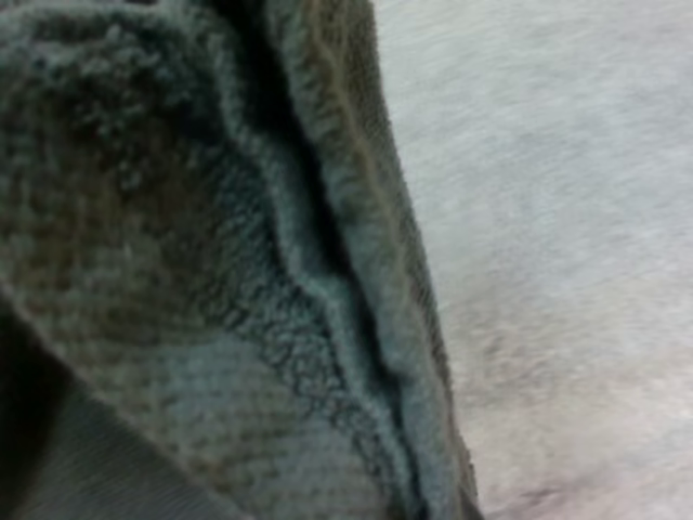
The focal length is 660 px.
Q1. How far away does point (598, 157) sit from the point where this was shot?
a. 0.438 m
b. 0.781 m
c. 1.392 m
d. 0.245 m
A1. d

Q2. What's the z-distance of point (585, 367) from the camera?
a. 0.542 m
b. 1.164 m
c. 0.252 m
A2. c

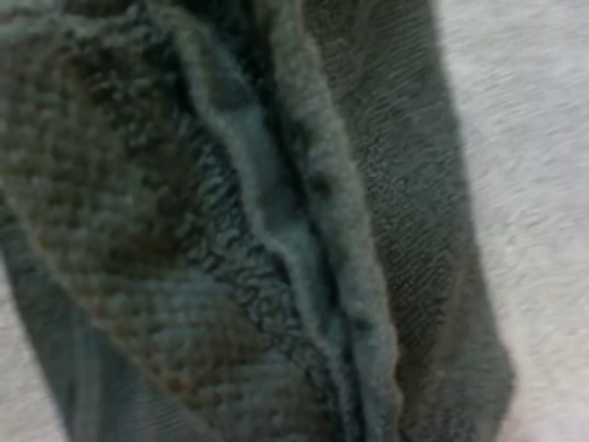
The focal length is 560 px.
Q3. How far away does point (540, 271) sit from the point where this was shot?
a. 0.282 m
b. 0.545 m
c. 0.146 m
d. 1.054 m
A3. c

Q4. What's the z-distance of point (426, 327) from the camera?
a. 0.804 m
b. 0.448 m
c. 0.139 m
d. 0.249 m
A4. c

